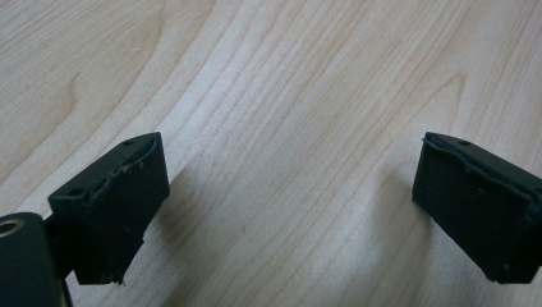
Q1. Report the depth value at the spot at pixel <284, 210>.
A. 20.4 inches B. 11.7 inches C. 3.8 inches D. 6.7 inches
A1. C

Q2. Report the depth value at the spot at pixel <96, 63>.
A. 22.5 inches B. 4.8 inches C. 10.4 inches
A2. B

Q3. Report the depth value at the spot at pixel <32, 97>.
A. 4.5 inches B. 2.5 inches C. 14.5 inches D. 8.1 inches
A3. A

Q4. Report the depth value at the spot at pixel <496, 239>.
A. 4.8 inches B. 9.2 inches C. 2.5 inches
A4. C

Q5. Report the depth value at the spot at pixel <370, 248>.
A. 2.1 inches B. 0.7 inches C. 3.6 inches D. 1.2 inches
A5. C

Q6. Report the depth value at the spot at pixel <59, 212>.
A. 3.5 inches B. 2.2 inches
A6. B

